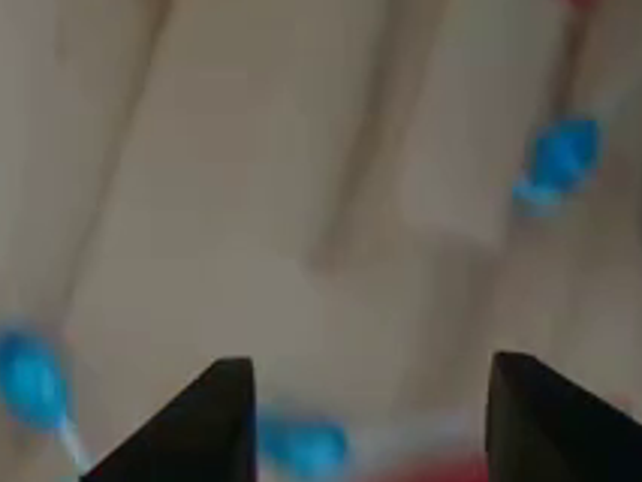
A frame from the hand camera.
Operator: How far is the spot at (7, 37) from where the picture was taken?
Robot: 12.6 in
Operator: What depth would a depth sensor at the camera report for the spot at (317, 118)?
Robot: 13.4 in
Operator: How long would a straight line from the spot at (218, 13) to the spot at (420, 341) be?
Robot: 5.2 in
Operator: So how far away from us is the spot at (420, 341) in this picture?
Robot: 13.4 in
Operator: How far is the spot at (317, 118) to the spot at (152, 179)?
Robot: 2.4 in
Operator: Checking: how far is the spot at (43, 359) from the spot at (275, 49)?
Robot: 5.2 in
